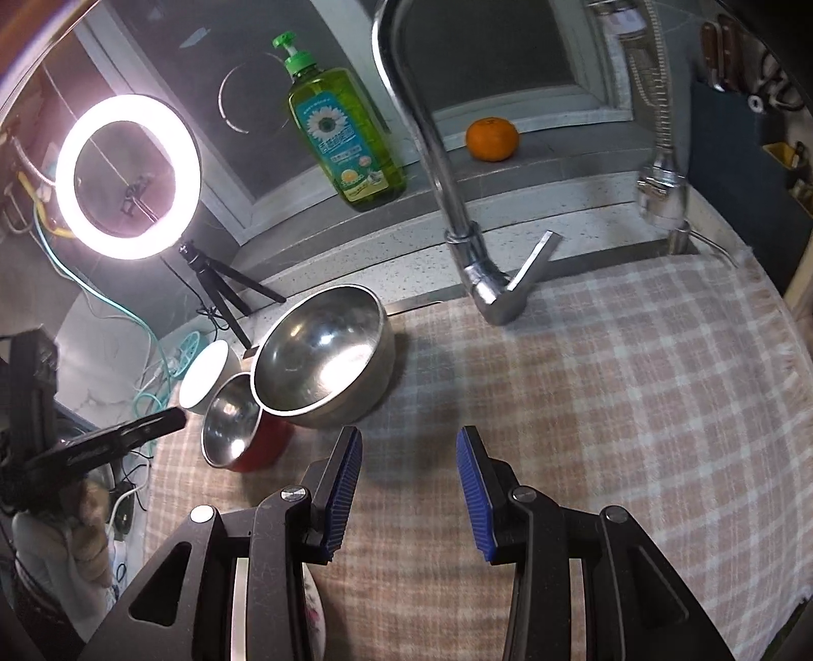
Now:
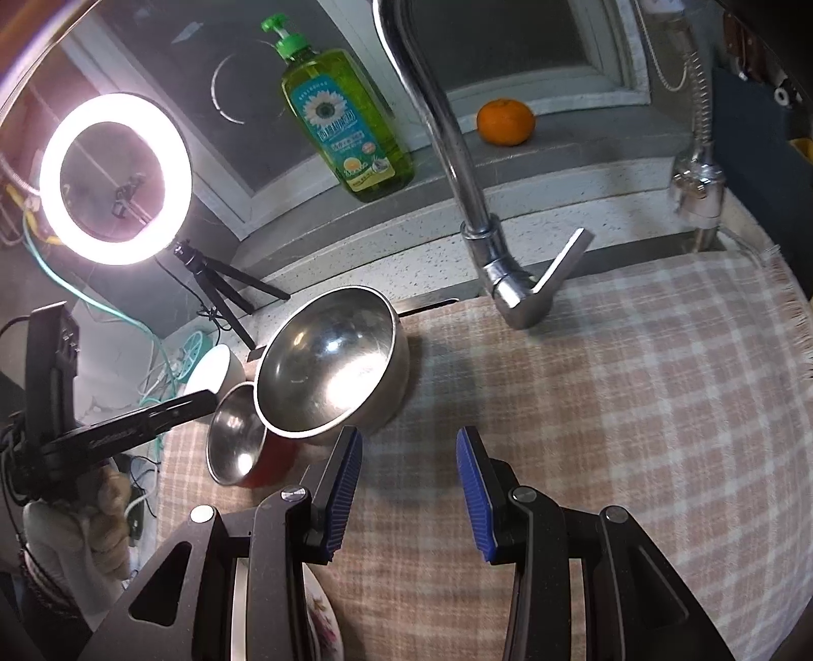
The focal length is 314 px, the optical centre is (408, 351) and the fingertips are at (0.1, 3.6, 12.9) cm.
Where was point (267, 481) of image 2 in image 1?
[259, 465]
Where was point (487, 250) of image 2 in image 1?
[467, 253]
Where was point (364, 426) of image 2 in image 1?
[350, 411]
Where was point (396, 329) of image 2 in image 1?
[383, 322]
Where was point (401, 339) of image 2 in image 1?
[388, 334]
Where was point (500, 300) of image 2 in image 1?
[478, 298]
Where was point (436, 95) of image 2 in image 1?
[422, 114]
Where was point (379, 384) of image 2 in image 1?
[365, 369]
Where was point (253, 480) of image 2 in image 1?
[245, 464]
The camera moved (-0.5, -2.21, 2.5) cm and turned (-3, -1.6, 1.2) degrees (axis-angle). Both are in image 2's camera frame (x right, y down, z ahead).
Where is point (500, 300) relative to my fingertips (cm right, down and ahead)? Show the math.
In image 1: (478, 298)
Lens distortion: small
Corrected for the turn = (478, 298) rotated by (3, 1.6, -1.2) degrees = (487, 279)
Shift in y = 279 - 300 = -21 px
Pixels from centre = 279 - 351 = -72 px
Depth = (focal length · move down - pixels from centre · move ahead) / shift = (314 · (-2.21) - (-72) · 2.5) / (-21) = (-693.94 - (-180)) / (-21) = -513.94 / (-21) = 24.5 cm
Right of the camera ≈ 7.5 cm
Down from the camera ≈ -4.2 cm
Offset = (right, down, depth) - fingertips = (7.5, -4.2, 24.5) - (0.1, 3.6, 12.9) = (7.4, -7.8, 11.6) cm
Between the fingers? no
